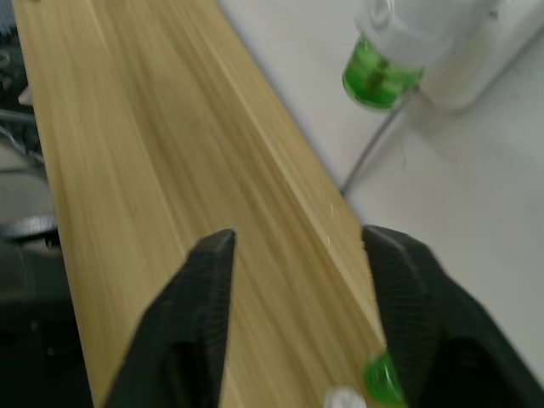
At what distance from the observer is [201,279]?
0.070m

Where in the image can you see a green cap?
(380, 376)

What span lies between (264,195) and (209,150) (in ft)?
0.247

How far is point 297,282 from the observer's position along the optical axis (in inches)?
11.08

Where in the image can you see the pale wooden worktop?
(162, 178)

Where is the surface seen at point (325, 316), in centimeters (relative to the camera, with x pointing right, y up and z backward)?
(4.3, -9.4, -27.3)

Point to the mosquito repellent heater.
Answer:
(416, 25)

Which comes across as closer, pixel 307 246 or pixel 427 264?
pixel 427 264

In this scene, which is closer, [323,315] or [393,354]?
[393,354]

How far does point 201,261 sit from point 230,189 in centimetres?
24.2

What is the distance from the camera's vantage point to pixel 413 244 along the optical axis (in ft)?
0.260

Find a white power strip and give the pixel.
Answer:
(501, 51)

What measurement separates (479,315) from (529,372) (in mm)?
12

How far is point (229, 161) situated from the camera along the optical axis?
0.331 m

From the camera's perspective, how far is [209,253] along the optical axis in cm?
7.9

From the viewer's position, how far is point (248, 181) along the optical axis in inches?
12.63

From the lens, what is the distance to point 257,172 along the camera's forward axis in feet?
1.067

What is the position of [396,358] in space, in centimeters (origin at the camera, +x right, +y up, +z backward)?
(2.8, -3.6, -7.5)

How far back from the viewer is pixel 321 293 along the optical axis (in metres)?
0.279
